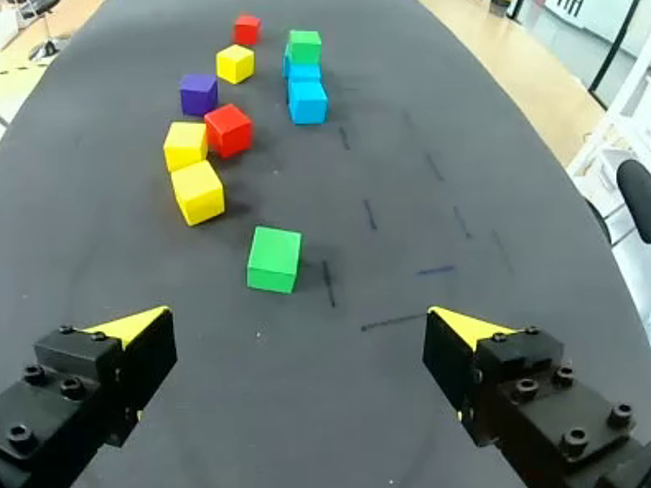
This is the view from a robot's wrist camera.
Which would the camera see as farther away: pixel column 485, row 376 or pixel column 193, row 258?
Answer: pixel column 193, row 258
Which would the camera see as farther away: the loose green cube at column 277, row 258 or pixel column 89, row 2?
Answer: pixel column 89, row 2
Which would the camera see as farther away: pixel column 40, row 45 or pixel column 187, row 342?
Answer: pixel column 40, row 45
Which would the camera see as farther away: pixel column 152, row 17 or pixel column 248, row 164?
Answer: pixel column 152, row 17
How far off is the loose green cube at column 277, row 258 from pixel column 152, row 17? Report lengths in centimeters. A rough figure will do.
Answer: 49
